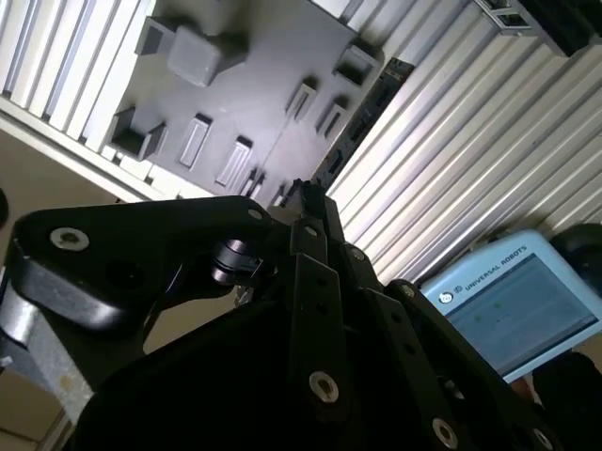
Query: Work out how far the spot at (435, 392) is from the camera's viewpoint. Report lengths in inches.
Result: Maybe 2.8 in.
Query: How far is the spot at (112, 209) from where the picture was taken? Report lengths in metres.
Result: 0.083 m or so.
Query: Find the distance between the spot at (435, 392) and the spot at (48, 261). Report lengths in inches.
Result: 2.9 in or so.
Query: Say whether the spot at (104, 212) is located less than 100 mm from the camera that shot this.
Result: yes
